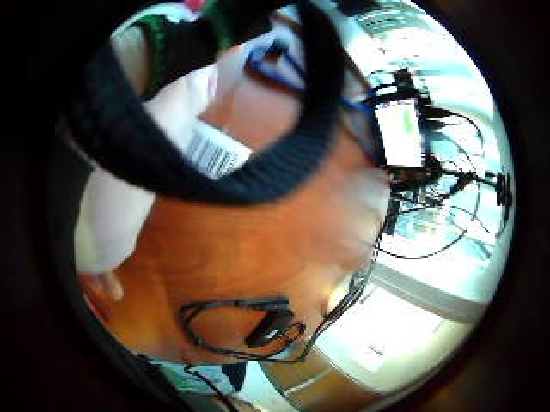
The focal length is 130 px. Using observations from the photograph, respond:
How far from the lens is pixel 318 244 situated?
0.149 meters

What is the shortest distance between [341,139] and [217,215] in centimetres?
15.6

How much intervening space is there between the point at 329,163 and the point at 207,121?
0.123 metres

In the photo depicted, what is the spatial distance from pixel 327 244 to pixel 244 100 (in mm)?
179

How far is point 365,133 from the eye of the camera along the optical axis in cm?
15.7

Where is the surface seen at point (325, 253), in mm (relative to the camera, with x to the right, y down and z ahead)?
(62, 74, 160)

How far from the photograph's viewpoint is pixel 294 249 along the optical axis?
130 millimetres

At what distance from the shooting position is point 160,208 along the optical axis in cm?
6.5

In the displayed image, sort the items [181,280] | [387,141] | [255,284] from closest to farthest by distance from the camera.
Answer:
[181,280]
[255,284]
[387,141]

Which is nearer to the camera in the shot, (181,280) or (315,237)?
(181,280)

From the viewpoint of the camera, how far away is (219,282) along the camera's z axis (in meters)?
0.092

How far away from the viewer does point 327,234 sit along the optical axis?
0.155 metres

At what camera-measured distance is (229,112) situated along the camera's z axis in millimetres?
78

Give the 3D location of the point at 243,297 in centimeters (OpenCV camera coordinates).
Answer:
(-3.5, 9.8, 10.4)

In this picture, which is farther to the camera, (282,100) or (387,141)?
(387,141)

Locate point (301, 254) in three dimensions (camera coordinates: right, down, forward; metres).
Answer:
(0.025, 0.063, 0.136)

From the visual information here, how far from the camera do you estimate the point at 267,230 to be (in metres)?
0.110

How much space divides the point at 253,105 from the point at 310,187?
3.53 inches

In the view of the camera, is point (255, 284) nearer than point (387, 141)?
Yes

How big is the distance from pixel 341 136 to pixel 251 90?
0.374 ft

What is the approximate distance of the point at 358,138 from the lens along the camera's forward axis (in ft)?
0.506

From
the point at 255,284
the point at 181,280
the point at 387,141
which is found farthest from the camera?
the point at 387,141
